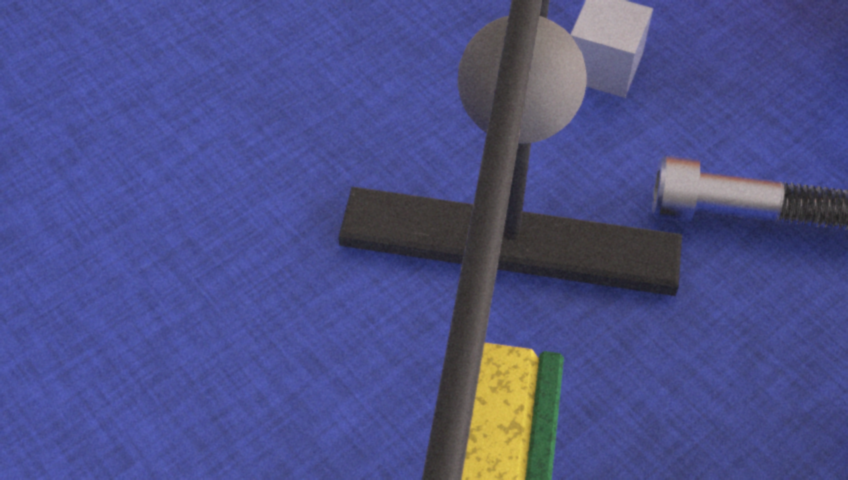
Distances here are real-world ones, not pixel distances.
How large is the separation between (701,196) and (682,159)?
0.78 inches

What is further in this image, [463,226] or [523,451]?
[463,226]

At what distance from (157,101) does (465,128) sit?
16.1cm

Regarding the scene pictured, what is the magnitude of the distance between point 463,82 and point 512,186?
169 mm

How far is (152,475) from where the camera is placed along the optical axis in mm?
511

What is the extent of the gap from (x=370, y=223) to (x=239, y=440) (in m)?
0.120

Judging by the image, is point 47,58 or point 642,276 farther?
point 47,58

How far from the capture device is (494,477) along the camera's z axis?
27.4 centimetres

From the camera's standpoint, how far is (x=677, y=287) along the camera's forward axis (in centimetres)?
55.4

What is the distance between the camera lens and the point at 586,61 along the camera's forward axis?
62.0 cm

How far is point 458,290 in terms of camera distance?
10.82 inches

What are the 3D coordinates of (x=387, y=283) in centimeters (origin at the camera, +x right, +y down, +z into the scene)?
(-1.7, 2.0, 56.5)

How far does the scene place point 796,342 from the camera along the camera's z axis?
0.549 m

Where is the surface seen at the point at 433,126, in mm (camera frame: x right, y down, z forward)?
(5, -58, 619)

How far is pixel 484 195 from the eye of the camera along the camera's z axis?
0.288 meters

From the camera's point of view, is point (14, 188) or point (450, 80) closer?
point (14, 188)

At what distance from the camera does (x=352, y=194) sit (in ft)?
1.901
